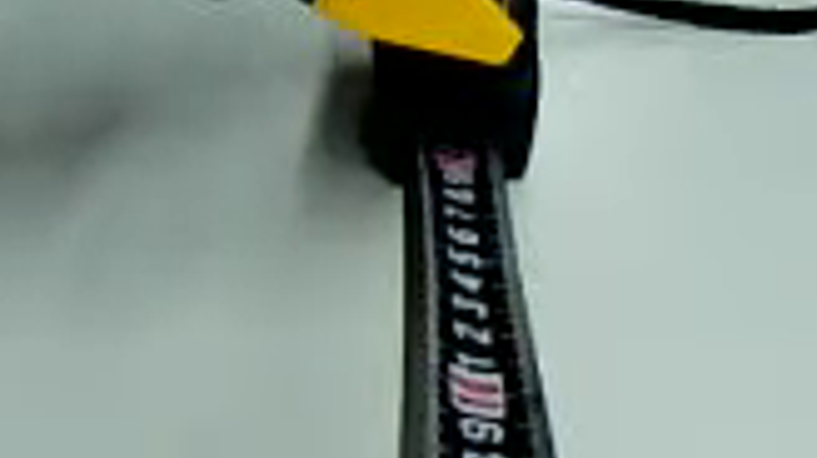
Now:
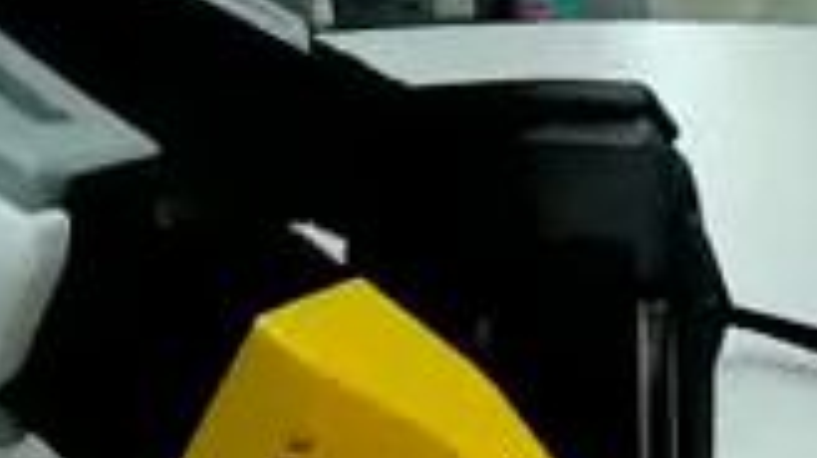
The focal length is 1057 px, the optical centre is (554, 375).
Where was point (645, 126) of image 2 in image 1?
out of view
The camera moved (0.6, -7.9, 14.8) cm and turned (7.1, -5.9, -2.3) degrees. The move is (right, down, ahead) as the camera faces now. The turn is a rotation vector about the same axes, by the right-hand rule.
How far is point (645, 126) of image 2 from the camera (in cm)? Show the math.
Same point in image 1: out of view, so can't triangulate
Estimated depth ≈ 12.9 cm
